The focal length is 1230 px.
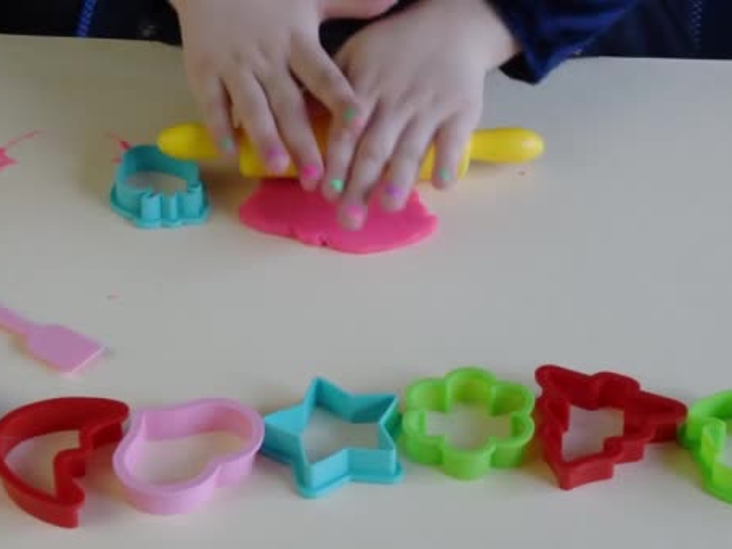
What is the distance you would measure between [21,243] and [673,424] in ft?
1.06

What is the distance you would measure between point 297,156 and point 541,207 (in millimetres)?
130

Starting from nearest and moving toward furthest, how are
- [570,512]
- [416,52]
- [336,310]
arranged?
[570,512], [336,310], [416,52]

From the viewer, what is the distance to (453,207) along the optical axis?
64 cm

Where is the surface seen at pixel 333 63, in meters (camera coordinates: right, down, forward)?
(-0.02, -0.11, 0.66)

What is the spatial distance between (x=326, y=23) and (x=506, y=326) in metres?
0.30

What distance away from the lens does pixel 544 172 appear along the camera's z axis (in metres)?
0.67

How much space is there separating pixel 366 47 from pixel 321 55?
0.03 metres

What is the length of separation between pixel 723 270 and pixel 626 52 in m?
0.38

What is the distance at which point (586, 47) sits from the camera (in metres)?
0.80

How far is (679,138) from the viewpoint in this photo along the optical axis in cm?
70

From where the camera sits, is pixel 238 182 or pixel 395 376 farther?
pixel 238 182

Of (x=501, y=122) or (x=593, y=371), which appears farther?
(x=501, y=122)

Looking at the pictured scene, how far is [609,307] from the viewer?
1.87 feet

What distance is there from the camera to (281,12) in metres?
0.68

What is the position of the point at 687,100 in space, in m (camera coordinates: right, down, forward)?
(0.19, -0.10, 0.74)

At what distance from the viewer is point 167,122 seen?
0.71 meters

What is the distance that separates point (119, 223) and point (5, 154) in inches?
3.8

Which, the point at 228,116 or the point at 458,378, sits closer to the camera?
the point at 458,378

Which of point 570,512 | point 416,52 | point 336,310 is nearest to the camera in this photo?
point 570,512

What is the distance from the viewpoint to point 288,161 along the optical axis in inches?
24.6

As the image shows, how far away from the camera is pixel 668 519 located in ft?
1.55

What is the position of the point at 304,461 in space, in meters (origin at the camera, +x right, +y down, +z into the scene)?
(-0.02, 0.07, 0.48)
